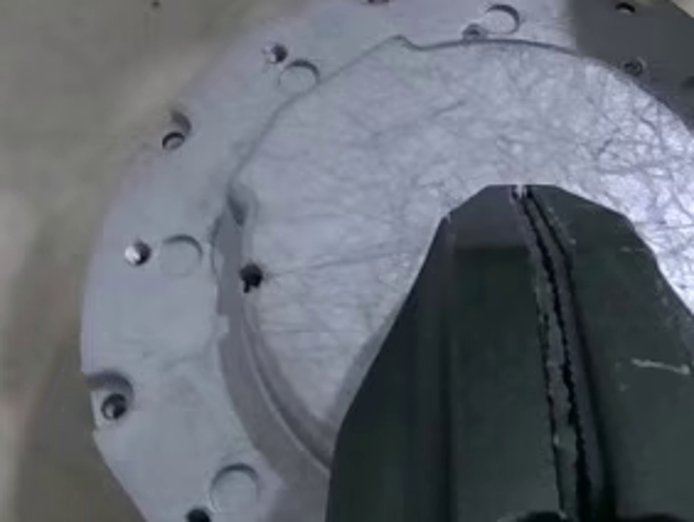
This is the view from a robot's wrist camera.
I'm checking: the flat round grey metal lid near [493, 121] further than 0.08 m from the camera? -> Yep.
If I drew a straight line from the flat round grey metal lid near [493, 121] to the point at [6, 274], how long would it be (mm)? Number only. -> 72
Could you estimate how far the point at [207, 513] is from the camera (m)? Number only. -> 0.100
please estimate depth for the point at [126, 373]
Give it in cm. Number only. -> 10.6
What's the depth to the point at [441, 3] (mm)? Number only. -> 123
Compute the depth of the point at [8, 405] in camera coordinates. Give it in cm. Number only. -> 13.0
